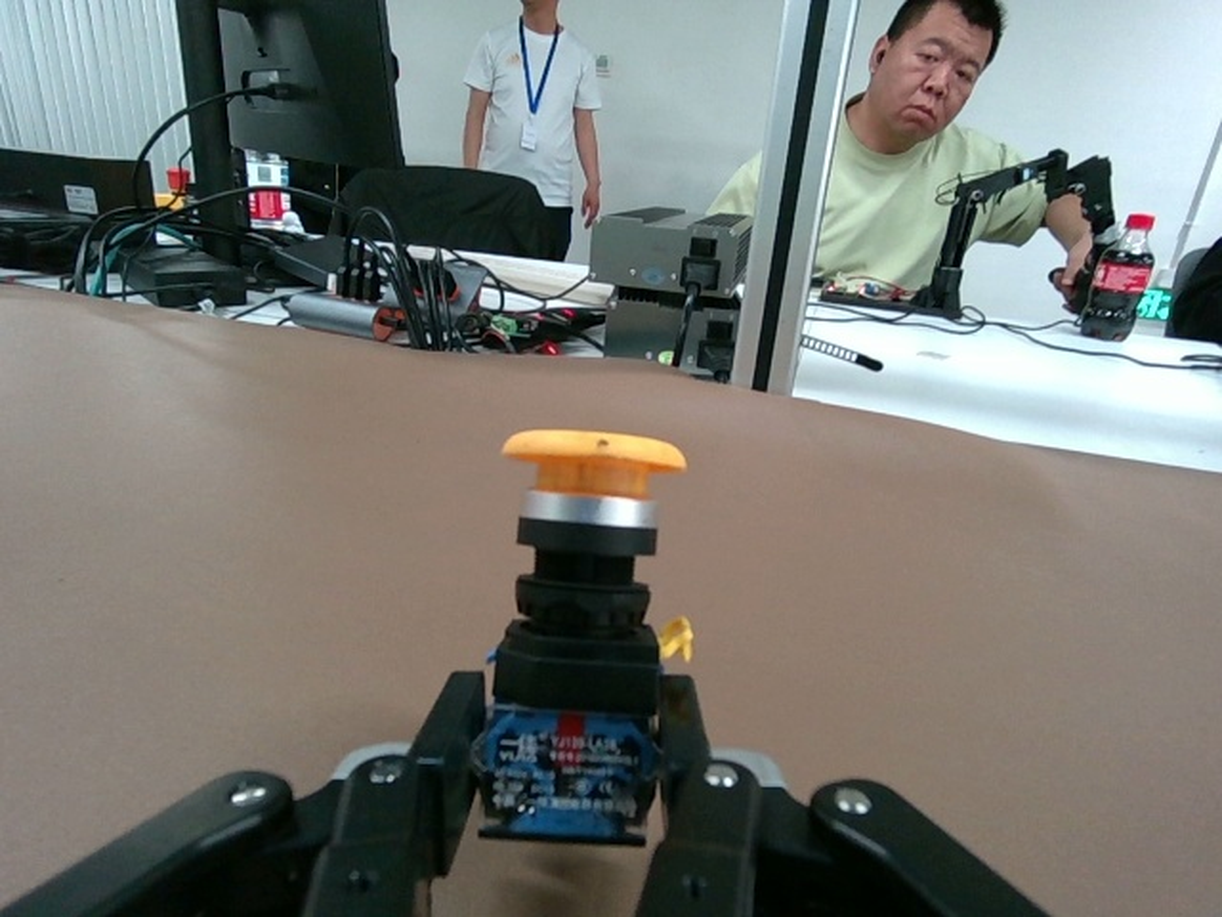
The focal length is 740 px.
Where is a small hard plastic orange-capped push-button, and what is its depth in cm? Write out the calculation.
Position in the image: (583, 463)
Endpoints: (506, 456), (681, 471)
Apparent span = sqrt((681 - 506)**2 + (471 - 456)**2) = 176 px
True span ~ 3.4 cm
Distance = focal length * true span / apparent span = 740 * 3.4 / 176 = 14.3 cm
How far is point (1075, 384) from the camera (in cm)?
69.4
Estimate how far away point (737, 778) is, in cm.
11.7
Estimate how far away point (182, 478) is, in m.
0.338
